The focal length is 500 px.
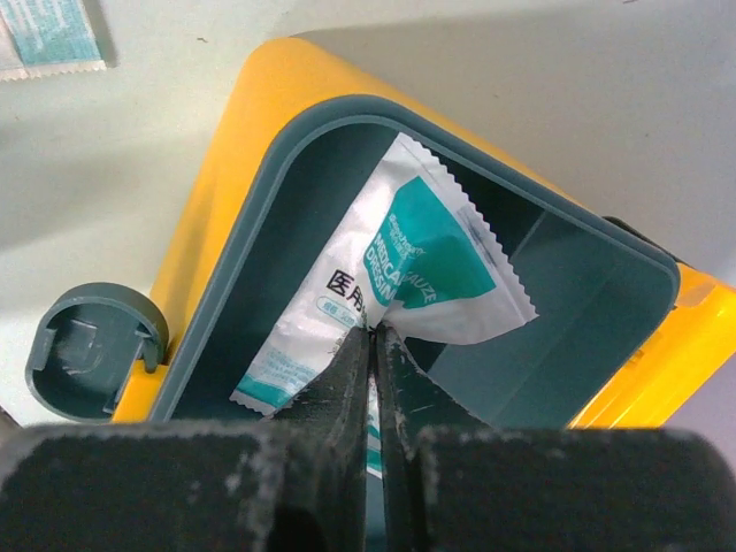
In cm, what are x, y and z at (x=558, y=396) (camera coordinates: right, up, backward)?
(8.0, -5.0, -20.5)

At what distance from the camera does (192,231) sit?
18.3 cm

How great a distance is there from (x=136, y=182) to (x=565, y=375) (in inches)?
8.26

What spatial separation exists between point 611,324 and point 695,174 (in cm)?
19.6

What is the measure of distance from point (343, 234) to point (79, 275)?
177mm

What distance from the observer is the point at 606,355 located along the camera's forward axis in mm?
193

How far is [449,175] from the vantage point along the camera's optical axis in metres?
0.127

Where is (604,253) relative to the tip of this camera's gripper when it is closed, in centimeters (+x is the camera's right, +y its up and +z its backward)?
(8.8, 2.6, -3.7)

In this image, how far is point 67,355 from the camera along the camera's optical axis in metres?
0.152

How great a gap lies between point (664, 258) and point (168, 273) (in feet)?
0.626

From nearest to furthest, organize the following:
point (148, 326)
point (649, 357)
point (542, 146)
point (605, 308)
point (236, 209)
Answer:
1. point (236, 209)
2. point (148, 326)
3. point (605, 308)
4. point (542, 146)
5. point (649, 357)

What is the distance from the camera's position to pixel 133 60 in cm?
20.3

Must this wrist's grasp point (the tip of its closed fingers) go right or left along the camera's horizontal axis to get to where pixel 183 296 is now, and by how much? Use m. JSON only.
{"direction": "left", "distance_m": 0.061}

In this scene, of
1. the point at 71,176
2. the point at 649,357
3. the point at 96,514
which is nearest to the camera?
the point at 96,514

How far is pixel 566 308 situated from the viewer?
8.00 inches

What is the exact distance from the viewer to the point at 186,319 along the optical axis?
0.141 m

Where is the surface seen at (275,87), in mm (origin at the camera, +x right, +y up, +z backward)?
(-29, 60, -157)

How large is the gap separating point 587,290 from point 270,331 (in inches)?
5.00

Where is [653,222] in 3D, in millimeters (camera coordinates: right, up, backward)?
(197, 37, -336)

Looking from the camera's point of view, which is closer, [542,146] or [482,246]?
[482,246]

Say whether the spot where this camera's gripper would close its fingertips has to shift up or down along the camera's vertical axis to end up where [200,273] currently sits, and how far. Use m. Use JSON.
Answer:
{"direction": "up", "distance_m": 0.019}

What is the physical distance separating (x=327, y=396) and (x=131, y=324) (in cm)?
8.6

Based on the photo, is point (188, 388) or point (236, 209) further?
point (188, 388)

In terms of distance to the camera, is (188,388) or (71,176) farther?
(71,176)

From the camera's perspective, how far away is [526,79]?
0.254 meters

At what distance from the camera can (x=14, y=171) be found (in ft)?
0.704

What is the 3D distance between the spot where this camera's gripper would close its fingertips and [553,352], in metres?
0.101
